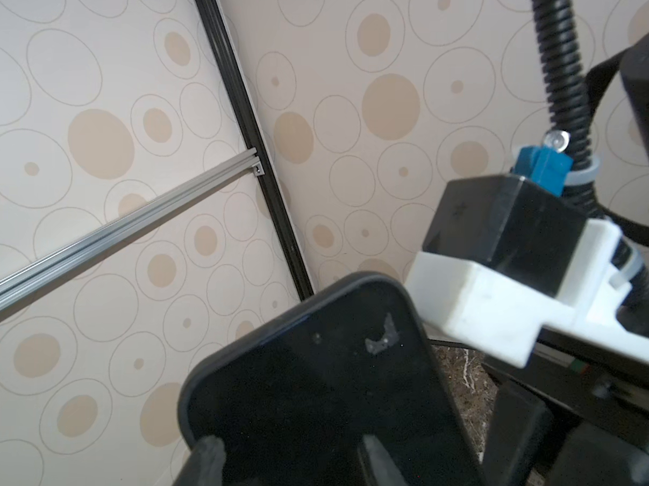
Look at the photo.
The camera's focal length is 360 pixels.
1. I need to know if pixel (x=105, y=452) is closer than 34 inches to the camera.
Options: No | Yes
Yes
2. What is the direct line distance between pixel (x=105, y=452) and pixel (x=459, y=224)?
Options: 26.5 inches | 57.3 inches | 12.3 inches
26.5 inches
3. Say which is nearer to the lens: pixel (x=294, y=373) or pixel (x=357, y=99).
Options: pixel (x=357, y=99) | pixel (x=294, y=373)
pixel (x=294, y=373)
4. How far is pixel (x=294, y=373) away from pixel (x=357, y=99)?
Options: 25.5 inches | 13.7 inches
25.5 inches
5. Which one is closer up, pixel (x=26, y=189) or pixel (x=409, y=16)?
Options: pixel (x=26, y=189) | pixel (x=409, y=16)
pixel (x=26, y=189)
